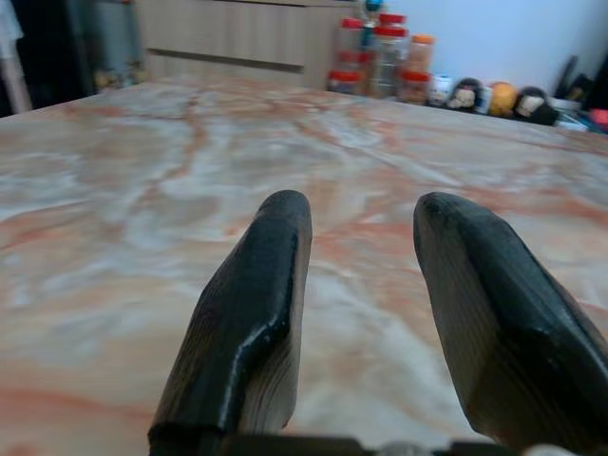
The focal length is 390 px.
What's the depth to the surface at (321, 196) in centimeters? A rough figure will do. Answer: approximately 38 cm
What's the depth of the surface at (370, 286) in this frame in centimeters? A rough figure will do. Answer: approximately 27 cm
How far is the surface at (283, 56) from where the picture was taken in centimeters? A rough figure will do. Answer: approximately 109 cm
For the log: distance between the surface at (283, 56) and the surface at (242, 200) in centimeters? A rough figure will do. Answer: approximately 85 cm
What's the camera's distance to the surface at (475, 276) in centimeters? A rough figure will do. Answer: approximately 7 cm
Which is the more faraway one, the surface at (446, 162) or the surface at (242, 200)? Answer: the surface at (446, 162)
